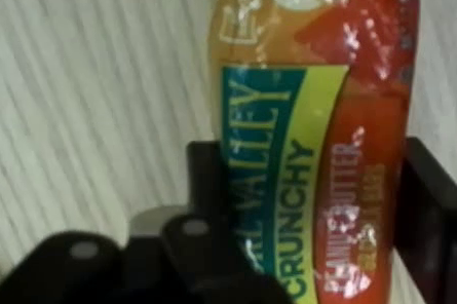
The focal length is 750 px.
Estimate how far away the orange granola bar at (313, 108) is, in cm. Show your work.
Physical span: about 3.9 cm
Edge pixels: (216, 96), (406, 121)
Apparent span = sqrt((406 - 216)^2 + (121 - 96)^2) = 192 px
Distance from the camera = focal length * physical span / apparent span = 750 * 3.9 / 192 = 15.2 cm
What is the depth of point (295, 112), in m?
0.151
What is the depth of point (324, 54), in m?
0.147
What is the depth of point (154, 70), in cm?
20.4
